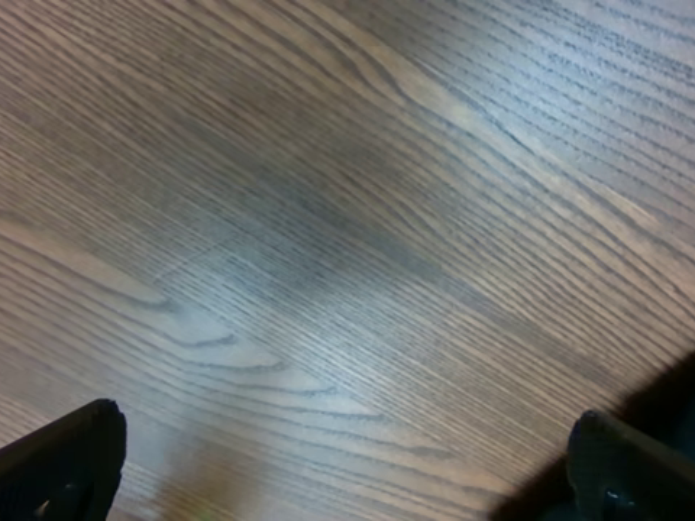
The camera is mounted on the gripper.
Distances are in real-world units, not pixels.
If I drew a straight line from the spot at (135, 336) to the spot at (44, 349), how long would it be? Round it.
Answer:
6 cm
If I drew a straight line from the spot at (312, 141) to the spot at (76, 269), how long would it be? Round it.
Answer:
15 cm
If I drew a straight line from the spot at (378, 80) to the spot at (689, 145), how long would it be? Round it.
Answer:
14 cm
What depth would a depth sensor at the camera report for the spot at (378, 80)? Round it.
Answer:
20 cm
Need depth of the spot at (135, 336) from the camera. Round it.
Answer:
26 cm
From the viewpoint of this shot, is the spot at (76, 269) under 20 cm away? True or false?
Answer:
false
Which sits in front relative to the camera, the spot at (312, 141) or the spot at (115, 410)?
Answer:
the spot at (115, 410)
